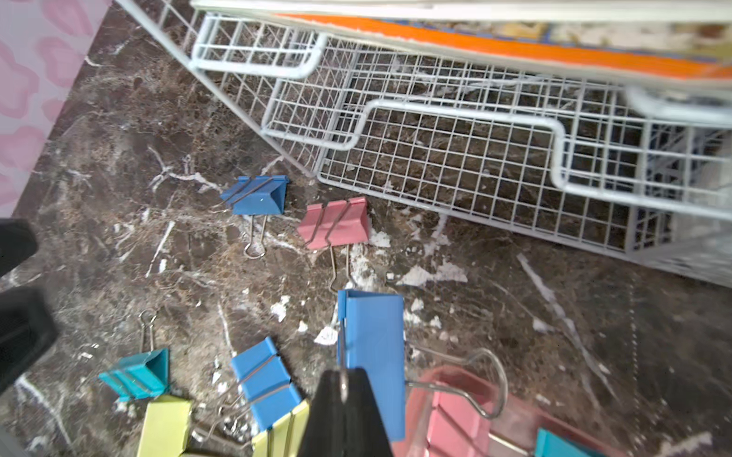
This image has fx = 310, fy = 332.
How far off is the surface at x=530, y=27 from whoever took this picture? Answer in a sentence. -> As far as I can tell, the surface at x=530, y=27 is 0.085m from the camera.
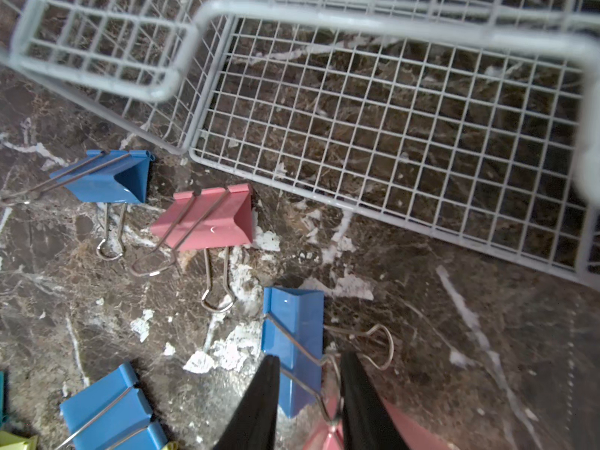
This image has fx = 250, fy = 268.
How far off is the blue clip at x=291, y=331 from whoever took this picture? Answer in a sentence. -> As far as I can tell, the blue clip at x=291, y=331 is 0.121m from the camera.
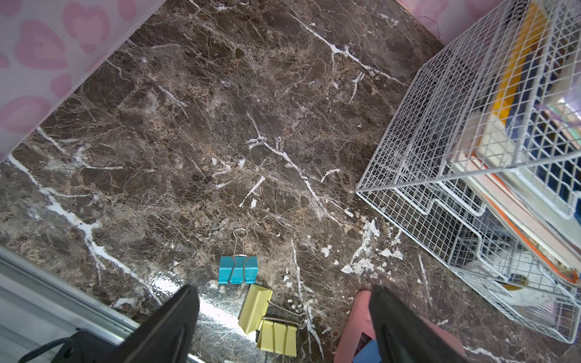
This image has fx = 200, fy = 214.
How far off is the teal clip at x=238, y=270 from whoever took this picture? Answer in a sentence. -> As far as I can tell, the teal clip at x=238, y=270 is 0.264m from the camera.
